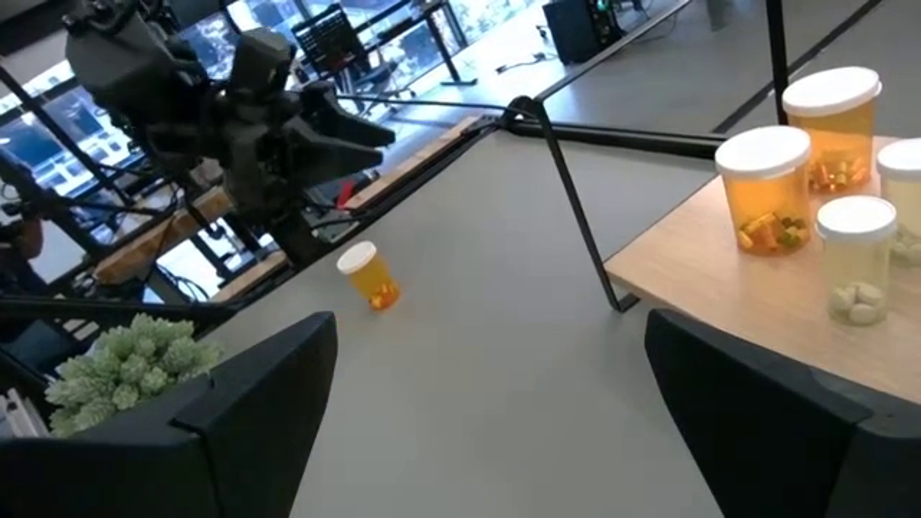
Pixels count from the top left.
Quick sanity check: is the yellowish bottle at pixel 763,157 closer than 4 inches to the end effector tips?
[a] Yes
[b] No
[b] No
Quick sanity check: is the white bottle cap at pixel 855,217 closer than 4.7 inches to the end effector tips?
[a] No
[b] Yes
[a] No
